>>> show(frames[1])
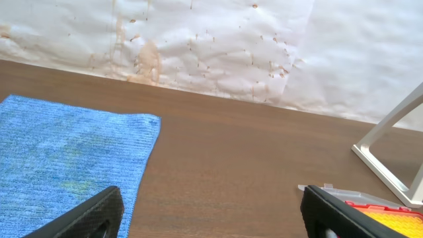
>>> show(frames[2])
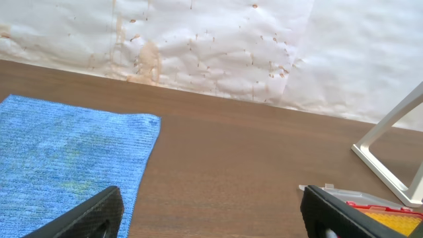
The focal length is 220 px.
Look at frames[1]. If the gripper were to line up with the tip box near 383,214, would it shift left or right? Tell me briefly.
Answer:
Hmm, right.
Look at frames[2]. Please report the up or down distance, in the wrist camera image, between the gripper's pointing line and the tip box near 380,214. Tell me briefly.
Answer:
15 centimetres down in the wrist view.
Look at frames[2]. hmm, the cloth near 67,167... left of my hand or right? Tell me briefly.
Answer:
Going by the photo, left.
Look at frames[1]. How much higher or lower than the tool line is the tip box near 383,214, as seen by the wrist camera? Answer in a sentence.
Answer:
Moving 15 centimetres down aligns it.
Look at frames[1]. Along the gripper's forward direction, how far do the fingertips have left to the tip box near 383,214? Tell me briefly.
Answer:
Roughly 12 centimetres ahead of the tips.
